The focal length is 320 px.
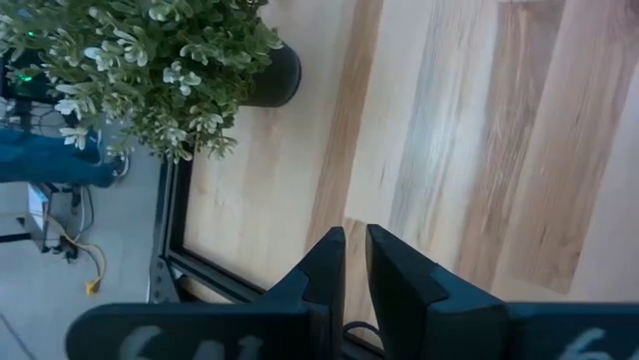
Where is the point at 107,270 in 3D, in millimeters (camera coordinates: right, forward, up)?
(-1532, 2281, -616)

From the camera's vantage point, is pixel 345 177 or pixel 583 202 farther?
pixel 345 177

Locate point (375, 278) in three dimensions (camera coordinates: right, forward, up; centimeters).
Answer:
(1.5, 9.0, -2.6)

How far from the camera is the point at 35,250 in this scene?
9.572 ft

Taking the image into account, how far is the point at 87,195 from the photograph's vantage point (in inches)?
94.59

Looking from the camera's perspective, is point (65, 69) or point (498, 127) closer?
point (65, 69)

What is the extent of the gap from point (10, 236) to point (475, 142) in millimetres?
3617

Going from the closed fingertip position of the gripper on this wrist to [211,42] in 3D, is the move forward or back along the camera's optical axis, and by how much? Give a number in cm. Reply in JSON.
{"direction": "forward", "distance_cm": 7.7}

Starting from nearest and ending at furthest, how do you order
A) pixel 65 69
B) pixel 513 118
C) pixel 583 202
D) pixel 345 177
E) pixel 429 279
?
pixel 429 279 < pixel 65 69 < pixel 583 202 < pixel 513 118 < pixel 345 177

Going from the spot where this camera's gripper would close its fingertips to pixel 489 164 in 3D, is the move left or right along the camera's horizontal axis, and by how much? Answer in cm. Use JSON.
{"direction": "right", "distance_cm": 11.4}

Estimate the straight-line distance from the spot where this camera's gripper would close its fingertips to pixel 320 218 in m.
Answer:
0.208

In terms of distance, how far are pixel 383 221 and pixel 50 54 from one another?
253 millimetres

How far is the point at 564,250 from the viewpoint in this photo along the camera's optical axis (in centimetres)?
21.6

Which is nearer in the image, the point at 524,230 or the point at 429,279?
the point at 429,279

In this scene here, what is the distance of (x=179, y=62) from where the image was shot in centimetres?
17.5

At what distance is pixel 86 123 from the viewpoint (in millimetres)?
209

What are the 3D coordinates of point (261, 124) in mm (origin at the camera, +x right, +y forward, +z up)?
(-68, 355, 65)

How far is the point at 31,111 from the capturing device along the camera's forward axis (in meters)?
2.269

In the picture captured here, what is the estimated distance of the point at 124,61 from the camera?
16.3cm

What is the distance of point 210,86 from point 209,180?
22.6cm

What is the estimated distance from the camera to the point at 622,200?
20.0 cm

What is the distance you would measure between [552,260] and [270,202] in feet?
0.832

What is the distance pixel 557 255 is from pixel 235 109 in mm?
238

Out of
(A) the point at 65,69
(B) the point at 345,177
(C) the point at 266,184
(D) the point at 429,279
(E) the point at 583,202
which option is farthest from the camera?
(C) the point at 266,184

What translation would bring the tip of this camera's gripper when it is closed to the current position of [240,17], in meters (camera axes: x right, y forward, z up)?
(-0.060, 0.084, 0.119)

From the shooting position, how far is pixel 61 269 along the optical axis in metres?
2.660

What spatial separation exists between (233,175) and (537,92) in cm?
30.4
